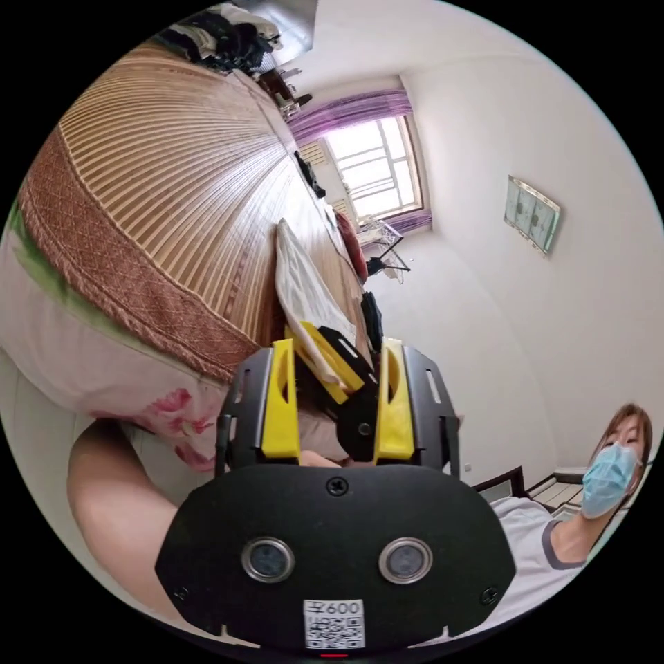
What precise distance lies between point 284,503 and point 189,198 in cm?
36.1

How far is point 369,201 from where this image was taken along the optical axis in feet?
13.239

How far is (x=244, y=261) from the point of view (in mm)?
318

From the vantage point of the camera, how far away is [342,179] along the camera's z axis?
352.7 centimetres

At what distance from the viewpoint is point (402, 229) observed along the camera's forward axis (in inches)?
173.26

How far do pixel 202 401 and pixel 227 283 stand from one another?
0.569ft

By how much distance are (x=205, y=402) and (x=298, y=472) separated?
21.1 cm

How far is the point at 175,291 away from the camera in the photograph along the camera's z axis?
0.169m

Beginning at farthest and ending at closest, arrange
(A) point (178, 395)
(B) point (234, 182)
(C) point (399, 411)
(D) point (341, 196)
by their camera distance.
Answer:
1. (D) point (341, 196)
2. (B) point (234, 182)
3. (A) point (178, 395)
4. (C) point (399, 411)

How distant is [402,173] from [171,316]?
526.1 centimetres

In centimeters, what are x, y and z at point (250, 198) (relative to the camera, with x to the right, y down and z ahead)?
(-20.5, -34.1, 37.8)

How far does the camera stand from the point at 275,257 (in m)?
0.444

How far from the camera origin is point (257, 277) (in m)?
0.348

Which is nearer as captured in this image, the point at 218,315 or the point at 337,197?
the point at 218,315

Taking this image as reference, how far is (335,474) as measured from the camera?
0.163 ft

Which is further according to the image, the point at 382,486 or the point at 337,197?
the point at 337,197

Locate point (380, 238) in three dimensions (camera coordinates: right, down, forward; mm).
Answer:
(940, -2036, 3650)

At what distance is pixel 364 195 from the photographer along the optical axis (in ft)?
12.814

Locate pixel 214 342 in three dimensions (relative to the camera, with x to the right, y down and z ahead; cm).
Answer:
(-14.8, 0.4, 21.4)

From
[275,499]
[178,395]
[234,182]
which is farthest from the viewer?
[234,182]

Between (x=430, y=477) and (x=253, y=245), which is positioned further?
(x=253, y=245)

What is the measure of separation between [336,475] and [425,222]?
568.7 centimetres

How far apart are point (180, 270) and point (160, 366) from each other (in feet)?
0.383
